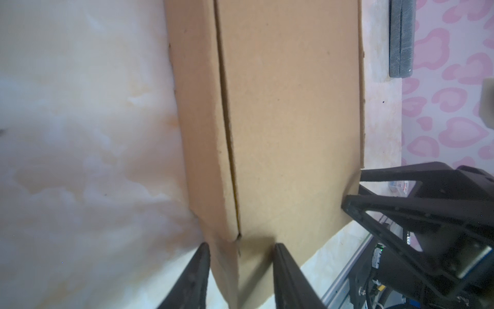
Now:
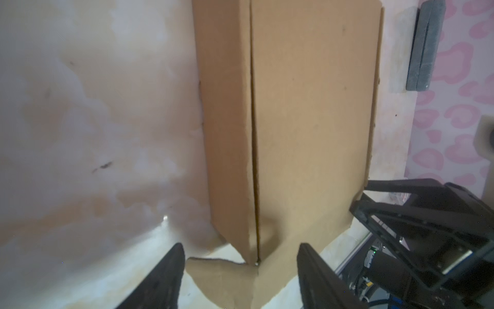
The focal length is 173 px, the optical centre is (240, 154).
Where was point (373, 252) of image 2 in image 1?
[380, 250]
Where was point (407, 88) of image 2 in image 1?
[390, 75]
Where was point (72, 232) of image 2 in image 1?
out of view
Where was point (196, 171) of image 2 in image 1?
[141, 149]
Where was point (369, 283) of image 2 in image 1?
[381, 287]
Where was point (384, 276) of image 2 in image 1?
[396, 277]
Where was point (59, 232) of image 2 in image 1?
out of view
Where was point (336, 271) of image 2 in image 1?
[341, 274]
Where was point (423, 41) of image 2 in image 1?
[399, 27]
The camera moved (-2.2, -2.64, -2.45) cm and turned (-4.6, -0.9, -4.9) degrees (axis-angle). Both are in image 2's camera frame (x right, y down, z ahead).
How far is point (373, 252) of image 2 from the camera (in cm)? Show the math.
Match in image 1: (380, 250)
Lens distortion: small, but non-square pixels can throw off triangulation
Estimated depth ≈ 35.3 cm
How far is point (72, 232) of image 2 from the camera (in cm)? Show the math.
Match in image 1: out of view, so can't triangulate
Estimated depth ≈ 8.7 cm
